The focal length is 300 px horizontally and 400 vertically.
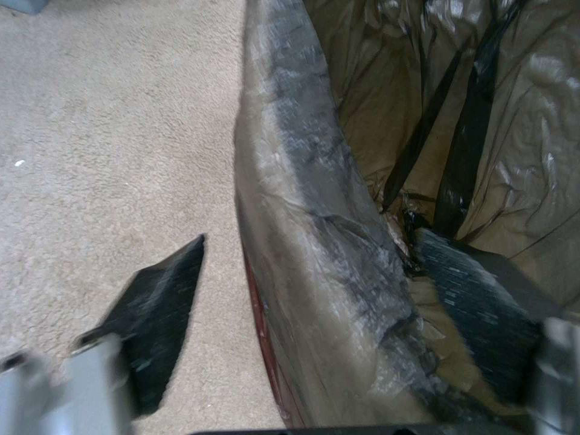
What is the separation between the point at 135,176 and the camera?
35.8 cm

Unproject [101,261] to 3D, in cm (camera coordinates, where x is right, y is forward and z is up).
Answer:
(-20.3, 31.9, -3.4)

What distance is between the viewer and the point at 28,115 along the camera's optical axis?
0.367 m

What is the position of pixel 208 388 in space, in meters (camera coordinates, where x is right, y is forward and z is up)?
(-0.080, 0.292, -0.125)

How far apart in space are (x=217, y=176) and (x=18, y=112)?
0.257 metres

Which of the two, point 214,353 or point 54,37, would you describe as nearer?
point 214,353

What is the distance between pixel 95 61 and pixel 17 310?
10.37 inches

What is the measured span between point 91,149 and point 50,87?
0.099 m

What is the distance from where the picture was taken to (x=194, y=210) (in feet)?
1.165

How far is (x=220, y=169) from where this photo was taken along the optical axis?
0.379 metres

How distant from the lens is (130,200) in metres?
0.347

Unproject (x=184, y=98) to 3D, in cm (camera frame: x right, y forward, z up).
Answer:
(-14.4, 40.8, 12.7)

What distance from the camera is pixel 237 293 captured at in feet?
1.079

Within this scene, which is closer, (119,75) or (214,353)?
(214,353)

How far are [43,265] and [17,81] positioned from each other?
0.210 m

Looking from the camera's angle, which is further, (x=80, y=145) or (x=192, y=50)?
(x=192, y=50)

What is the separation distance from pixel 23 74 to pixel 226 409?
419mm

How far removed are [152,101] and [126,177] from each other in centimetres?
9.4

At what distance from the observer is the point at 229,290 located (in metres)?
0.328

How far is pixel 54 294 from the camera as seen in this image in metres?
0.301

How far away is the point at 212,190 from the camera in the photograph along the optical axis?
14.46 inches
